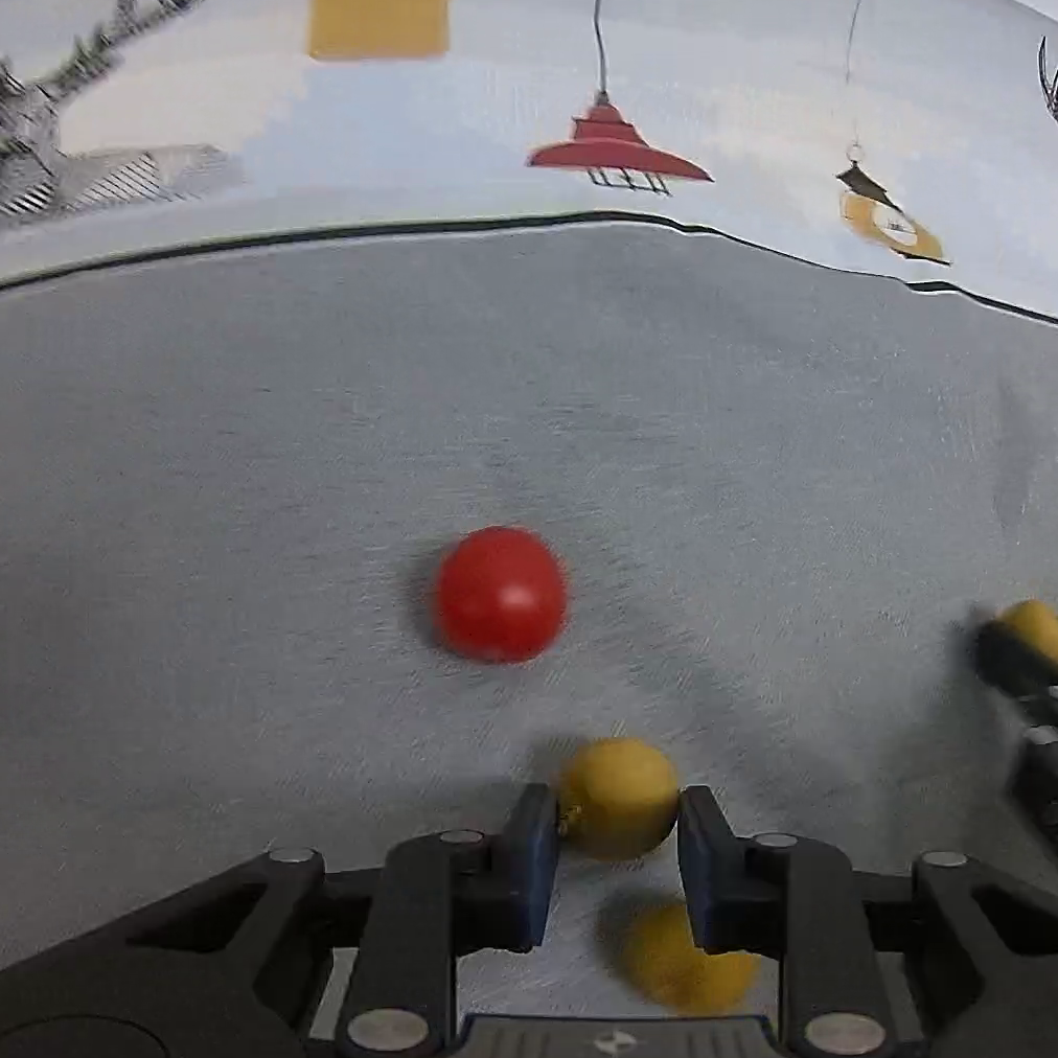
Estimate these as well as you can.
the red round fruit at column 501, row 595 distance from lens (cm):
16.4
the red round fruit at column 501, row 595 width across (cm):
2.9
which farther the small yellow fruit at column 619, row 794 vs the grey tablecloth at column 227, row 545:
grey tablecloth
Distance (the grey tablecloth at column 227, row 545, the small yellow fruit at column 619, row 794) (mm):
109
